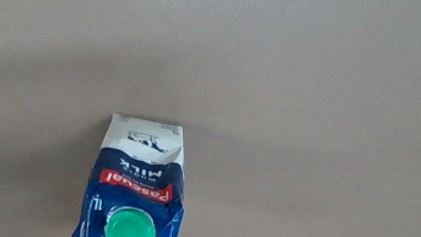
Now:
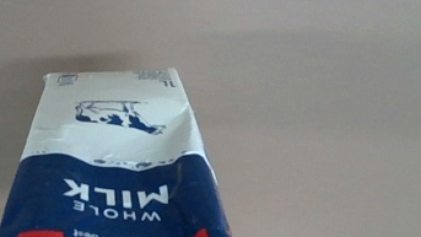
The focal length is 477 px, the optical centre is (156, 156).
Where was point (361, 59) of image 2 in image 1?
[239, 158]
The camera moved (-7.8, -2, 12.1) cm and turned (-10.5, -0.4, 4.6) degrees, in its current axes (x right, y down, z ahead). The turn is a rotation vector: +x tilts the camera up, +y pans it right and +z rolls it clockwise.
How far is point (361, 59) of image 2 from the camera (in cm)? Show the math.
Match in image 1: (239, 158)
Lens distortion: small
Without the rotation = (239, 158) rotated by (10.5, 0.4, -4.6) degrees = (240, 63)
Parallax in x = 240 - 361 = -121 px
Pixels from centre = 240 - 156 = 84 px
Depth = (focal length × move right - pixels from centre × move ahead) / parallax = (477 × (-7.8) - 84 × 12.1) / (-121) = (-3720.6 - 1016.4) / (-121) = -4737 / (-121) = 39.1 cm
